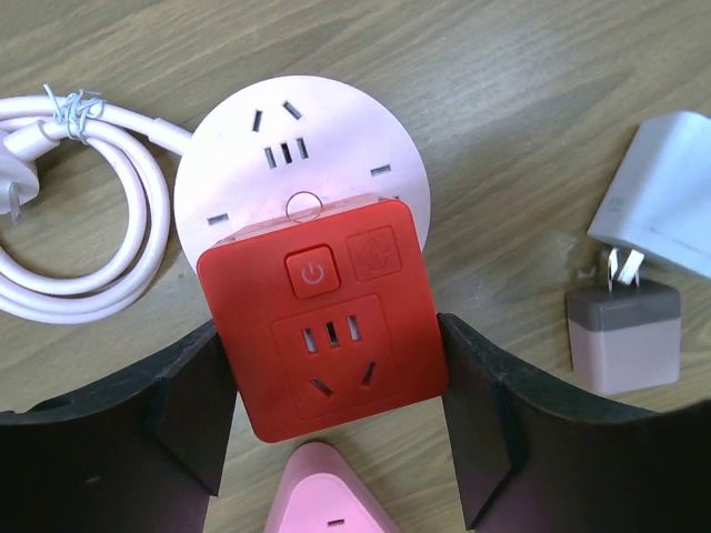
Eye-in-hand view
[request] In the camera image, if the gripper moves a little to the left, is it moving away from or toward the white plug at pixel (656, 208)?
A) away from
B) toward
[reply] A
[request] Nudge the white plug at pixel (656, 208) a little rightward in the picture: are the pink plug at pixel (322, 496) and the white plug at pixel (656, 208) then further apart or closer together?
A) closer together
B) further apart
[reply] B
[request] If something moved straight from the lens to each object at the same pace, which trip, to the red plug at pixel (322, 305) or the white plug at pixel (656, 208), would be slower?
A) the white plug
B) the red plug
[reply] A
